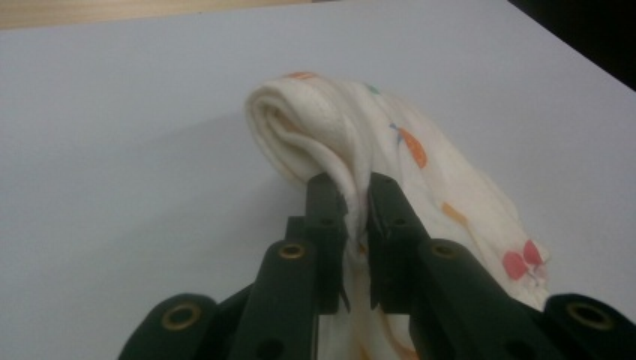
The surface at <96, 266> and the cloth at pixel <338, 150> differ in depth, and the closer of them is the cloth at pixel <338, 150>.
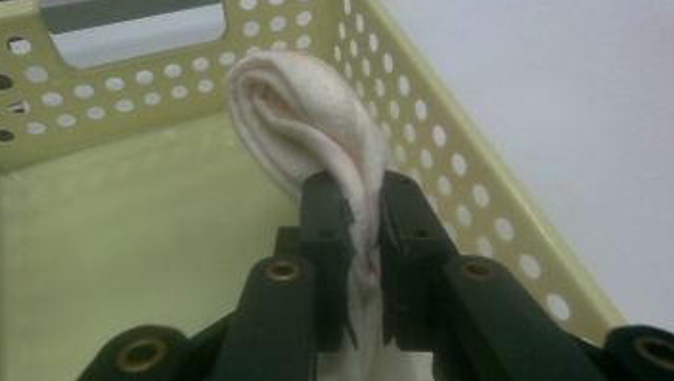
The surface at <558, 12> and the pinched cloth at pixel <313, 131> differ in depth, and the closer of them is the pinched cloth at pixel <313, 131>.
